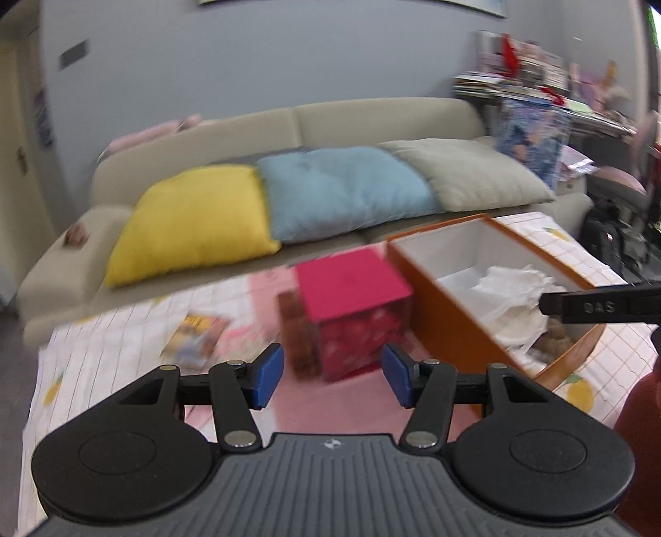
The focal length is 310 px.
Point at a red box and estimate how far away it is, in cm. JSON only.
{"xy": [356, 300], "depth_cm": 34.2}
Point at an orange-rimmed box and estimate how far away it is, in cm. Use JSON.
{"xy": [471, 245], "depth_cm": 53.1}
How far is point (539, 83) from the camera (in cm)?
127.2
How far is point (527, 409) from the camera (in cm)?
6.2
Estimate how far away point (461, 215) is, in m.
0.751
